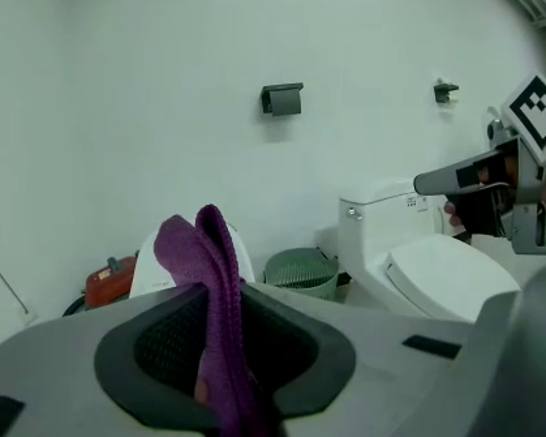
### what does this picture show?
it shows a gripper holding a purple cloth in a bathroom setting with a white toilet in the background.

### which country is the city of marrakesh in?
marrakesh is in morocco.

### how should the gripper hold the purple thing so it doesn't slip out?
pinch a thick, bunched-up part of the fabric firmly between both jaws, since it's soft and can slide.

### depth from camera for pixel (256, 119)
33.9 inches

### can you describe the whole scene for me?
a gripper is holding a purple cloth up close in a room with plain pale walls. behind it there's a white toilet, a green bin and something red off to the left. another gripper-like device with a black and white marker on it is at the right.

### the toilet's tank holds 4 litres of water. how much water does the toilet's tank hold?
4 litres

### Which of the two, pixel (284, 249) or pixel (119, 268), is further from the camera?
pixel (284, 249)

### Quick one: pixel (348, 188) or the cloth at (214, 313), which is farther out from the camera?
pixel (348, 188)

